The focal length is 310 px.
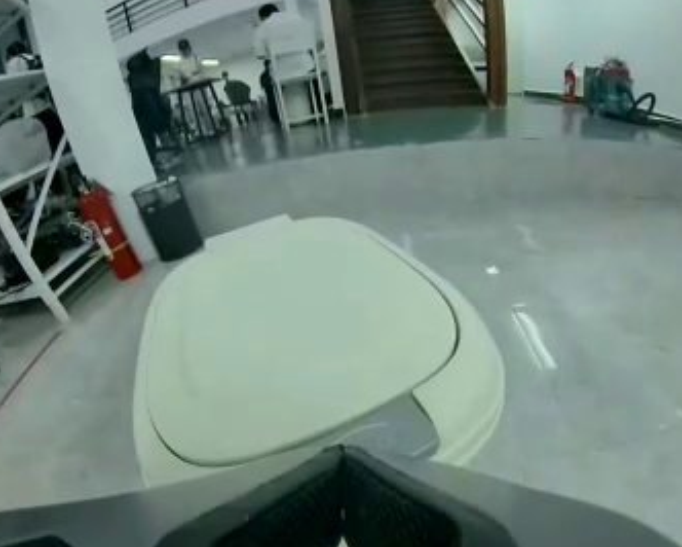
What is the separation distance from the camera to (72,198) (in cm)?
137.6

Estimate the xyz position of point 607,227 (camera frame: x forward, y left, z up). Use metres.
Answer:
(0.992, -1.034, 0.201)

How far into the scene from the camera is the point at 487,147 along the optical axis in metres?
1.169

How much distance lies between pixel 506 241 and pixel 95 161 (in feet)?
5.507

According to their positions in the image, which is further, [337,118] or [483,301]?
[337,118]

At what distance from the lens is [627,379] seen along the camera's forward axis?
1.547ft

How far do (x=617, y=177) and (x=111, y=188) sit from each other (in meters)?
2.278

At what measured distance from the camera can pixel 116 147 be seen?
1.160 metres

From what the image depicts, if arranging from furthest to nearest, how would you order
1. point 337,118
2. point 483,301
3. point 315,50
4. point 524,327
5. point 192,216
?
point 337,118
point 315,50
point 192,216
point 483,301
point 524,327

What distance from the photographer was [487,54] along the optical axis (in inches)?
94.16

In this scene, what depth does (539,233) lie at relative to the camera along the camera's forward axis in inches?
39.84

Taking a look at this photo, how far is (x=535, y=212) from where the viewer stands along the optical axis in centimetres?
115.5

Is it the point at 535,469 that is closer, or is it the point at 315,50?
the point at 535,469

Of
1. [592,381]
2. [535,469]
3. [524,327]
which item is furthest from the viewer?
[524,327]

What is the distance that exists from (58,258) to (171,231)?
59.7 cm

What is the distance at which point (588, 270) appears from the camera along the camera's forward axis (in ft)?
2.601

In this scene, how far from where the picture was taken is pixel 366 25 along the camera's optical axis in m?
3.458

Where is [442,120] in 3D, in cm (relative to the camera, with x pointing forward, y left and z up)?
(180.1, -62.4, 96.1)

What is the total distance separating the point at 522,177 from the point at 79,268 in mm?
2000

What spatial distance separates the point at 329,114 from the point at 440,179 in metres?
1.892

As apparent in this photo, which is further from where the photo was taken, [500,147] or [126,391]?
[500,147]

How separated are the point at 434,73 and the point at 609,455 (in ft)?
11.339

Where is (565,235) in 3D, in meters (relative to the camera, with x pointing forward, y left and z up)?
(0.976, -0.807, 0.150)
